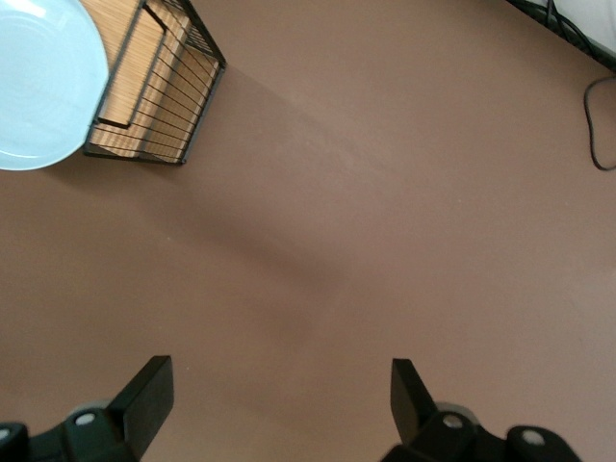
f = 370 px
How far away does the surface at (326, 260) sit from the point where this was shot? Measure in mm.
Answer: 558
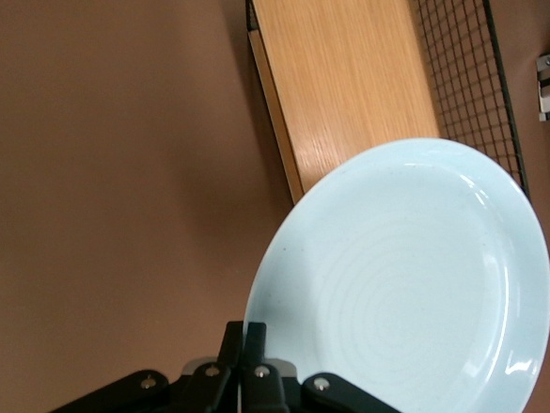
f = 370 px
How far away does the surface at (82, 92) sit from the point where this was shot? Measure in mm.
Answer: 504
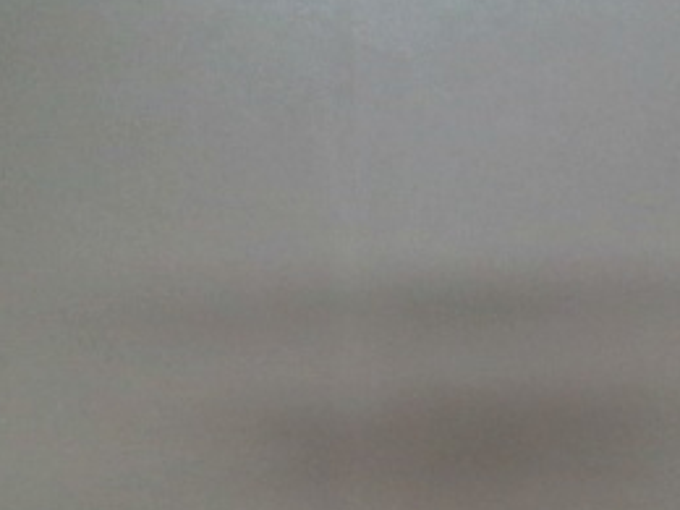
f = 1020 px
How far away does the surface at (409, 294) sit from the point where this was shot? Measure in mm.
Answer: 606
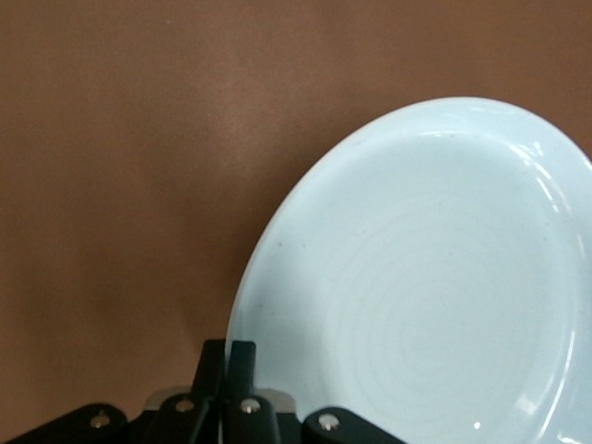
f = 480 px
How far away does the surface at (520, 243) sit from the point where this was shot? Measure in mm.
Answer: 193
